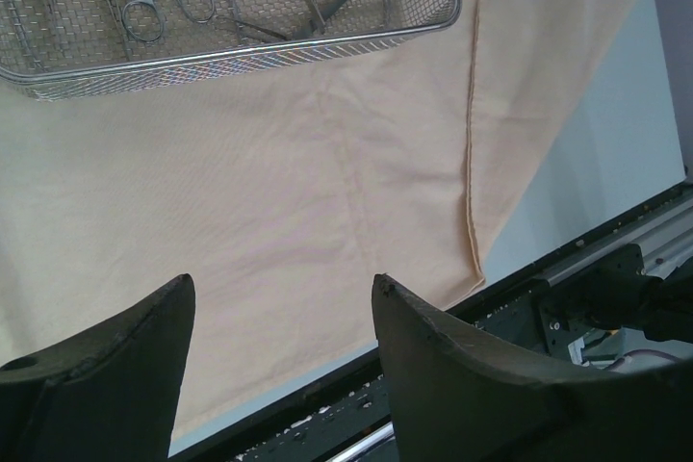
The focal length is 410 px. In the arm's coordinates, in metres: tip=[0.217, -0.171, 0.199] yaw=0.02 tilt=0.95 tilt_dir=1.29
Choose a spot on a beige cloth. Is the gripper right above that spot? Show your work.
Beige cloth: at (271, 182)
Spot straight below the gripper: (193, 257)
Offset right in the image ≈ 0.064 m
Offset up in the image ≈ 0.062 m
Image right, in the arm's axes = (cos(yaw), sin(yaw)) = (cos(0.02), sin(0.02)) = (1.000, 0.020)
Image up, in the arm's axes = (-sin(yaw), cos(yaw)) = (-0.020, 1.000)
Move = offset right × image right + offset up × image up = 0.064 × (1.000, 0.020) + 0.062 × (-0.020, 1.000) = (0.063, 0.063) m
Goal = tip + move = (0.217, -0.171) + (0.063, 0.063) = (0.280, -0.108) m
Length of the move = √(0.063² + 0.063²) = 0.089 m
Lined up (within 0.02 m)? 0.089 ≥ 0.02, so no
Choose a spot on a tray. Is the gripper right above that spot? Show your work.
Tray: at (56, 45)
Spot straight below the gripper: (193, 257)
Offset right in the image ≈ -0.095 m
Offset up in the image ≈ 0.150 m
Image right, in the arm's axes = (cos(yaw), sin(yaw)) = (cos(0.02), sin(0.02)) = (1.000, 0.020)
Image up, in the arm's axes = (-sin(yaw), cos(yaw)) = (-0.020, 1.000)
Move = offset right × image right + offset up × image up = -0.095 × (1.000, 0.020) + 0.150 × (-0.020, 1.000) = (-0.098, 0.148) m
Goal = tip + move = (0.217, -0.171) + (-0.098, 0.148) = (0.119, -0.023) m
Length of the move = √((-0.098)² + 0.148²) = 0.178 m
Lined up (within 0.02 m)? 0.178 ≥ 0.02, so no
